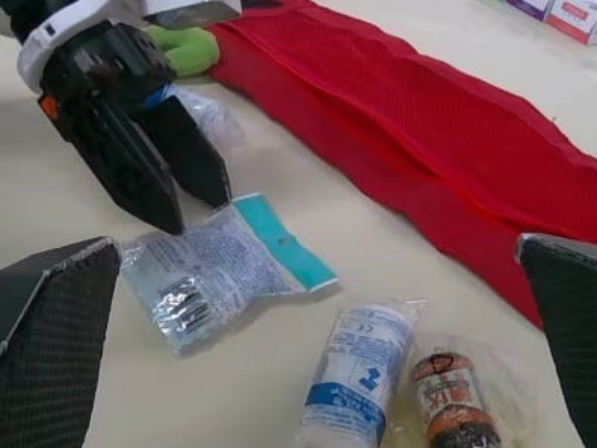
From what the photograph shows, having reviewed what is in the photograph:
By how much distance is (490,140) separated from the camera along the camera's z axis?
0.402 m

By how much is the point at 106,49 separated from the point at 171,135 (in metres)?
0.068

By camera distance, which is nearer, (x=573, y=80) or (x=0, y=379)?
(x=0, y=379)

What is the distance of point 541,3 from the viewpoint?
0.627 meters

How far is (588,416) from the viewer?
0.276 feet

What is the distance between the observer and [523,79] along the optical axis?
0.520 metres

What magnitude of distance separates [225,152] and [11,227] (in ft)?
0.454

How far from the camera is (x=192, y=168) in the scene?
33.0 cm

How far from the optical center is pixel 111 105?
0.274 m

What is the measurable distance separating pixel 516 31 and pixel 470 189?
13.00 inches

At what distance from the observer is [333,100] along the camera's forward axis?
40.2cm

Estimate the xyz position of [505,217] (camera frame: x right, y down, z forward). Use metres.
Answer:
(0.116, -0.004, 0.337)

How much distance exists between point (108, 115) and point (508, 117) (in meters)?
0.279

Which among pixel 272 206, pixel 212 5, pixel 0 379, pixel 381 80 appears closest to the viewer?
pixel 0 379

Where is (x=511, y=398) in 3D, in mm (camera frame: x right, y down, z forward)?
(92, 75, 260)

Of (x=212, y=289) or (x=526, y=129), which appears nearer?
(x=212, y=289)

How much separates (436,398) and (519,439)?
3.7cm

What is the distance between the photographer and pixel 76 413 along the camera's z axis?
78mm

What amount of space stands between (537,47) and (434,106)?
217 millimetres

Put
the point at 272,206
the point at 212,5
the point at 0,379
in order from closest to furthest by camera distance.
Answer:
1. the point at 0,379
2. the point at 212,5
3. the point at 272,206

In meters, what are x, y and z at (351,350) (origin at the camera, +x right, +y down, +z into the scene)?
(0.021, 0.051, 0.241)

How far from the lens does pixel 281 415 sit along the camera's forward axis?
0.787 ft

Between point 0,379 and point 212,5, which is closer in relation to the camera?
point 0,379
